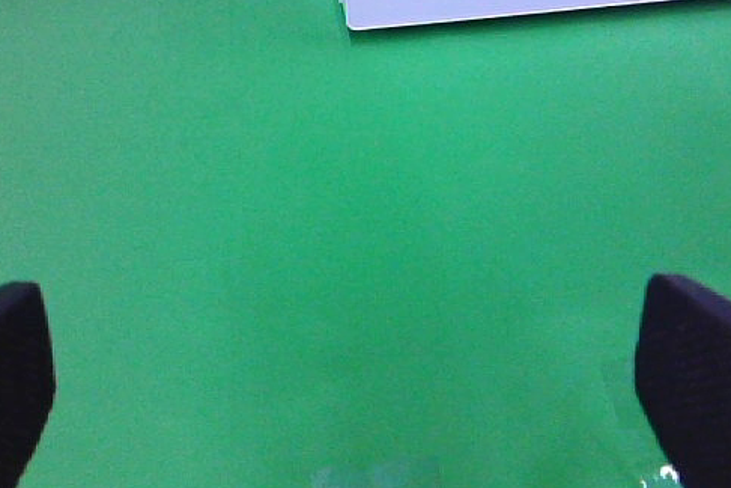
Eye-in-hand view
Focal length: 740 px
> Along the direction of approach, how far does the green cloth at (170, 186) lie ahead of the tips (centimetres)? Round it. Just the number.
33
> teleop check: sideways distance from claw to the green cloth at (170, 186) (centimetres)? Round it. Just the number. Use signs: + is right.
-11
